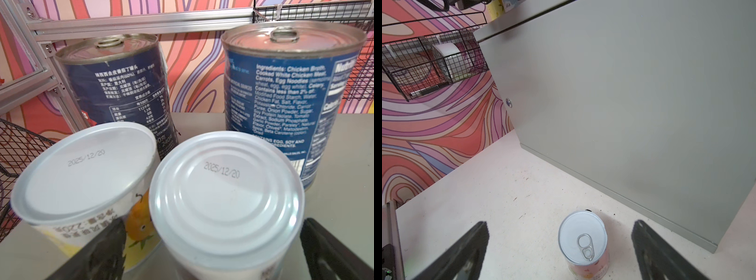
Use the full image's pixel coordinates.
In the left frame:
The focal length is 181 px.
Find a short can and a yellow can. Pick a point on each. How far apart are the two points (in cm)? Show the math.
Short can: at (226, 200), depth ≈ 8.4 cm
Yellow can: at (85, 169), depth ≈ 10.3 cm
Gap in the image plane ≈ 8.0 cm
Depth gap = 10.3 - 8.4 = 1.9 cm
Straight-line distance = √(gap in the image plane² + depth gap²) = √(8.0² + 1.9²) = 8.2 cm
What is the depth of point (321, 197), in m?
0.149
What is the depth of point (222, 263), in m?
0.065
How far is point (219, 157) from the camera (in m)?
0.106
